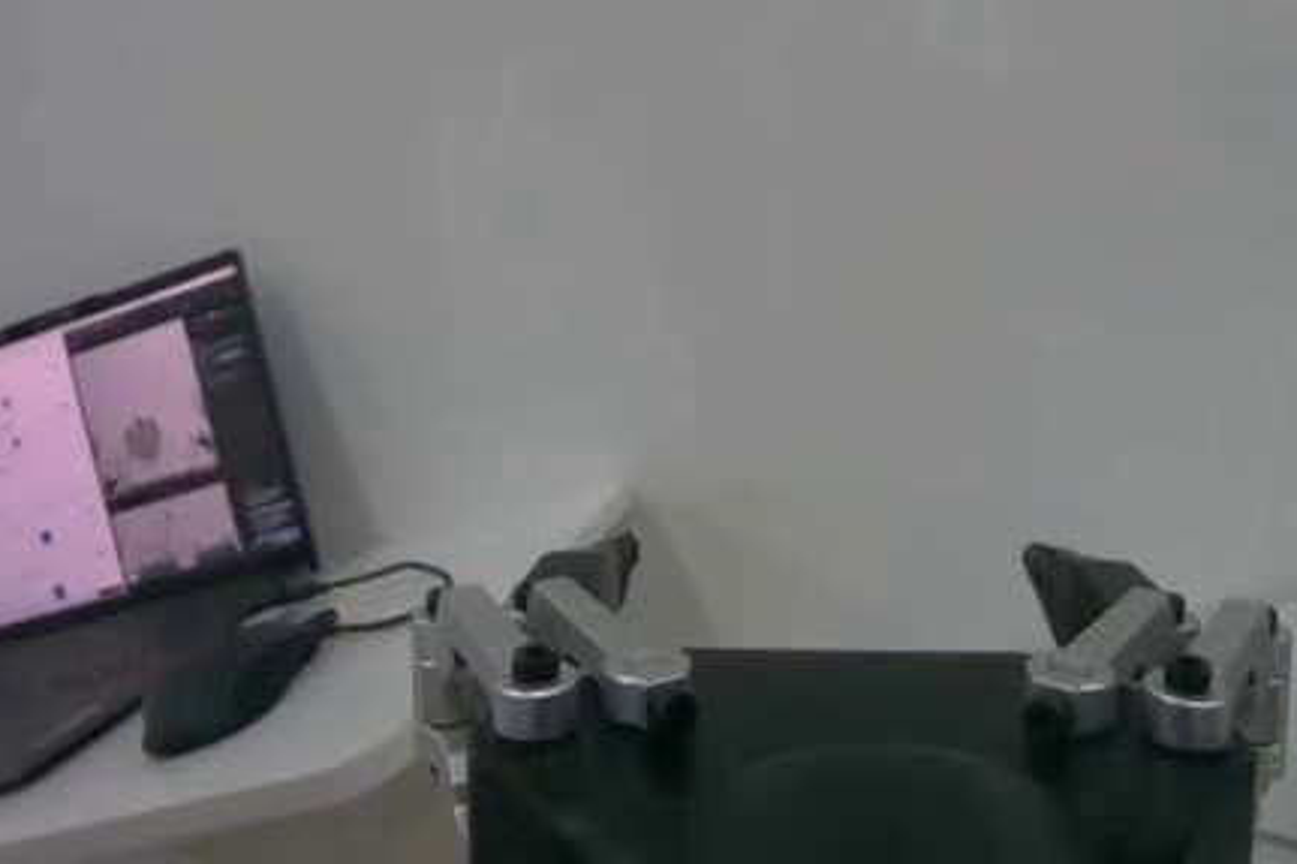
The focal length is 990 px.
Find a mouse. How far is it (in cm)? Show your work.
Location: (227, 684)
Opposite edges: (143, 735), (331, 627)
Size in pixels = sqrt((331 - 143)**2 + (735 - 627)**2) = 217 px
True size ~ 11.2 cm
Distance from the camera = focal length * true size / size in pixels = 990 * 11.2 / 217 = 51.1 cm
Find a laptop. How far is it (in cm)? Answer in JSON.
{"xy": [112, 528], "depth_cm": 77.8}
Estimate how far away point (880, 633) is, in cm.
73.2
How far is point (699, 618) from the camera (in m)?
0.753
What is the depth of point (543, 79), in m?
0.710
